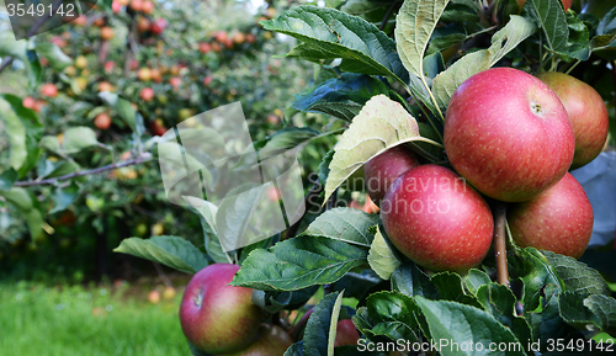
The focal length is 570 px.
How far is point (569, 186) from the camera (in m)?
0.290
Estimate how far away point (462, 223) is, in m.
0.269
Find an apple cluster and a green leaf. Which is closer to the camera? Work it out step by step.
Apple cluster: pixel (495, 169), depth ≈ 26.3 cm
Green leaf: pixel (343, 40), depth ≈ 29.6 cm
Comparison: 26.3 < 29.6
Closer to the camera: apple cluster
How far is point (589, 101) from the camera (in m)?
0.310
